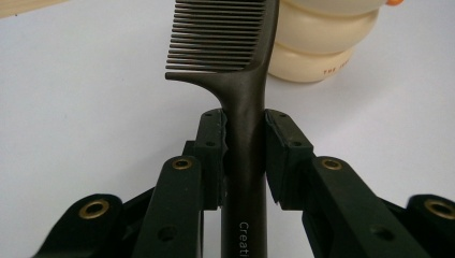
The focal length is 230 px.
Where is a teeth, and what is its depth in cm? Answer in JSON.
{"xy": [217, 25], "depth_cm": 9.8}
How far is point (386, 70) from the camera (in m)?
0.229
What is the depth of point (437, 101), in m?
0.216
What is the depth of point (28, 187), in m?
0.144
